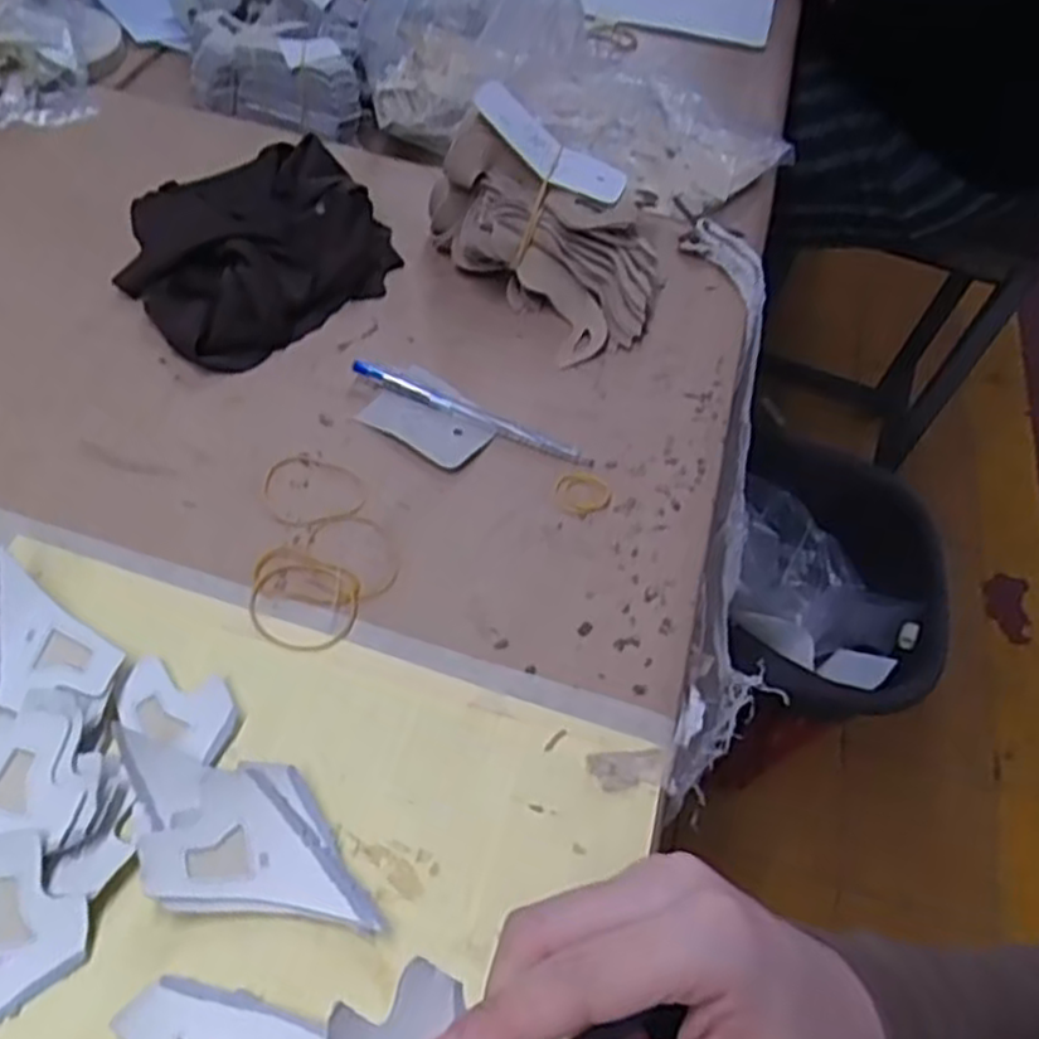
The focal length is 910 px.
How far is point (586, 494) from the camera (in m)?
0.48
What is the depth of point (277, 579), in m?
0.42
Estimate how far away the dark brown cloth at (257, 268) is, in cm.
56.0
